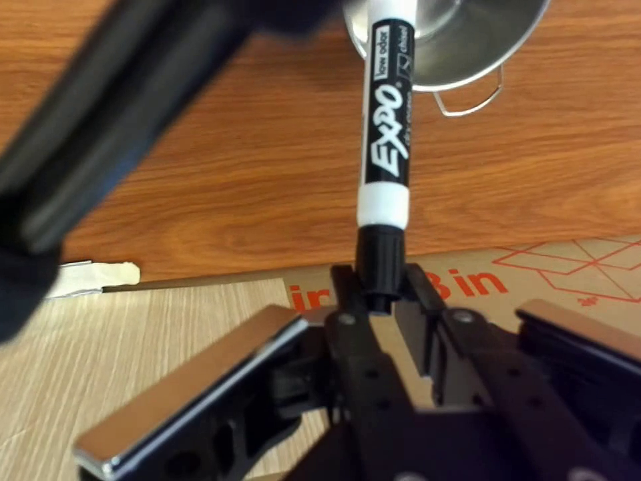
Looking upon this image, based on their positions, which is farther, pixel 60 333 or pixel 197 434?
pixel 60 333

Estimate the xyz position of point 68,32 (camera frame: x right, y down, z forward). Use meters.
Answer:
(-0.128, -0.105, 0.243)

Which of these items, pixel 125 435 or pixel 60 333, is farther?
pixel 60 333

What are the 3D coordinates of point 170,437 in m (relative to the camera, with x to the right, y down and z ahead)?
(-0.027, 0.036, 0.088)

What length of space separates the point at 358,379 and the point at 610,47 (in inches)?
12.30

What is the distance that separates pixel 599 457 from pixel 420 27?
255 millimetres

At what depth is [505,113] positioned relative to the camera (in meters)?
0.324

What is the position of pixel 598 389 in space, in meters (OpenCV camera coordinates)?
(0.064, 0.034, 0.115)

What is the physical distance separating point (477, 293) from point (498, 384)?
10.88 inches

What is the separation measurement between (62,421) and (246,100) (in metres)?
0.211

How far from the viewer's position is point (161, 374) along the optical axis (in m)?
0.293

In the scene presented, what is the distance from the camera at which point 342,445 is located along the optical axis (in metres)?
0.086

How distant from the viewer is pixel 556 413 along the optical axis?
8.7cm

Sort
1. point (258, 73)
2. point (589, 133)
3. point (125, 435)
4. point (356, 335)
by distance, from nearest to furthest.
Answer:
point (125, 435)
point (356, 335)
point (258, 73)
point (589, 133)

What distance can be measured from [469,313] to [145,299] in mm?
264

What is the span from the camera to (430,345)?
140mm

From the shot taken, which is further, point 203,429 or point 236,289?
point 236,289

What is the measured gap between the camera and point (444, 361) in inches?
5.03

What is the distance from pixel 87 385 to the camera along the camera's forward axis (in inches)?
11.34

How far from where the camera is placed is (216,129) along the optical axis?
11.35 inches

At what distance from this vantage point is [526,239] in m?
0.391

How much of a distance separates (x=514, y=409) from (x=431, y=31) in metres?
0.245

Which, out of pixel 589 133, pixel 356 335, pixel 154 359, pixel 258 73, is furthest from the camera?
pixel 589 133
